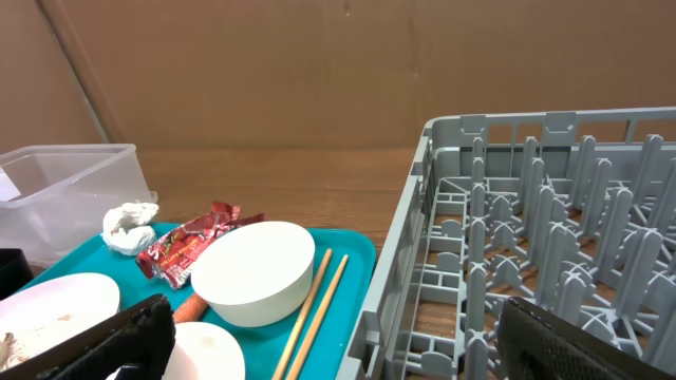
Input: Which way should the carrot slide to reach the nearer side edge of the photo, right or left?
Output: left
Input: To place a caption next to the carrot inside the gap between the carrot and the gripper, should it sit to the right or left of the carrot?
Output: right
